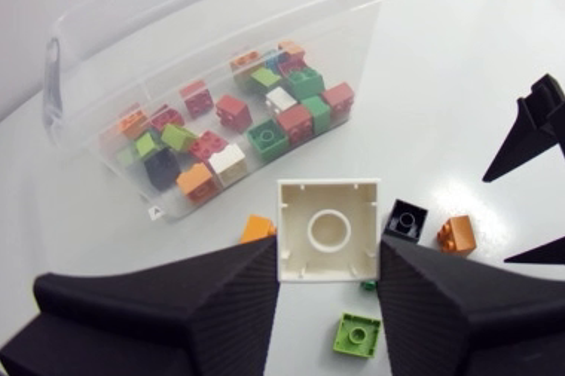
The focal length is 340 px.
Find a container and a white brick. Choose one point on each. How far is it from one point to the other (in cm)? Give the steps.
Container: pixel (165, 21), depth ≈ 30.4 cm
White brick: pixel (329, 226), depth ≈ 10.7 cm
Gap across the image ≈ 23.4 cm
Depth gap = 30.4 − 10.7 = 19.7 cm
Total distance = √(gap across the image² + depth gap²) = √(23.4² + 19.7²) = 30.6 cm
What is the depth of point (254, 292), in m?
0.073
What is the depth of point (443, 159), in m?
0.345
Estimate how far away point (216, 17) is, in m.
0.337
